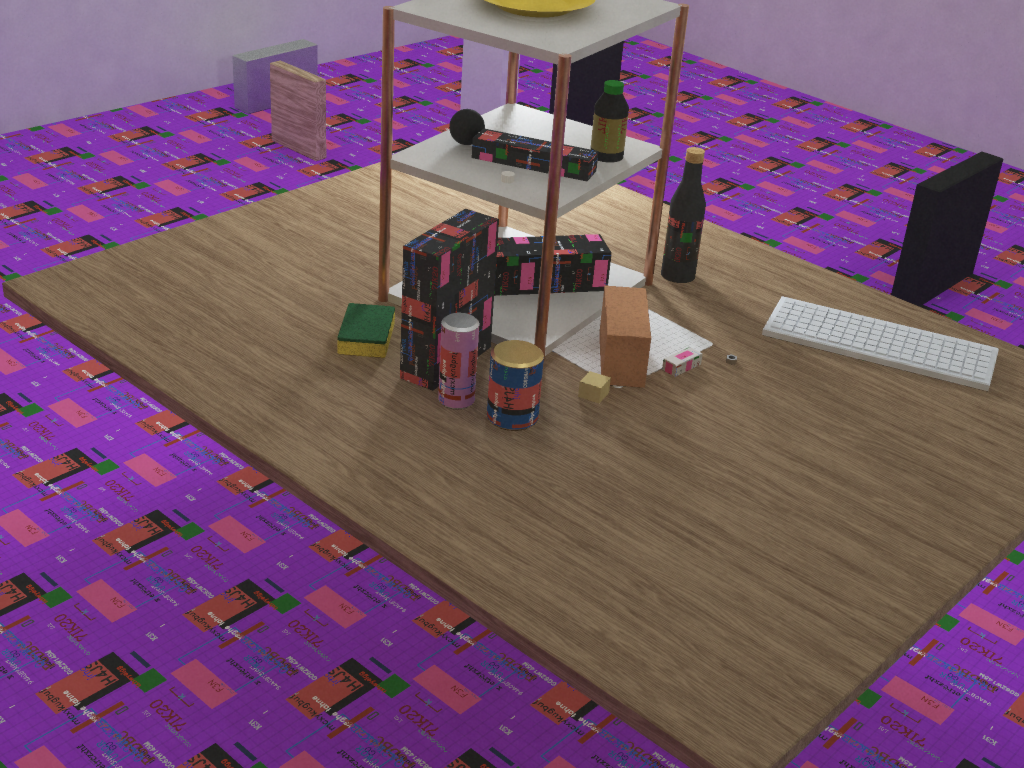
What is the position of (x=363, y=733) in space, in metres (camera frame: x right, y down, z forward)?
(-0.270, 0.636, 2.493)

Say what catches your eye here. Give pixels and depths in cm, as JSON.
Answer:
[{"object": "box", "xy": [682, 361], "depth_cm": 208.7}]

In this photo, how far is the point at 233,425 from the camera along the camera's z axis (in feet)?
6.221

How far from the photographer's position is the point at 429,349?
1.976 m

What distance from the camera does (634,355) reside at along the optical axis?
2.022 m

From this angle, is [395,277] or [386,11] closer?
[386,11]

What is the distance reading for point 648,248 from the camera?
2312mm

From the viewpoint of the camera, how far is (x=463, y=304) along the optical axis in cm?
200.3

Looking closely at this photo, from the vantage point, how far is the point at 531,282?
2244 millimetres

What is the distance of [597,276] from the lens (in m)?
2.265

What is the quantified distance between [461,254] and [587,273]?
1.202 ft

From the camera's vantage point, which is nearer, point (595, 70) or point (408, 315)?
point (408, 315)

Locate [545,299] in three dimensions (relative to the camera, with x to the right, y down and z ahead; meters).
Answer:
(0.050, -0.126, 2.038)

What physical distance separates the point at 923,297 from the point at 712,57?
7.478 ft

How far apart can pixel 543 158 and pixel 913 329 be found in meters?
0.675

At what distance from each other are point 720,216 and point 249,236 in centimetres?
248.5

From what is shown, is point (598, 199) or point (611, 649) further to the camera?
point (598, 199)

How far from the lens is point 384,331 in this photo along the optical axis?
2.088 meters
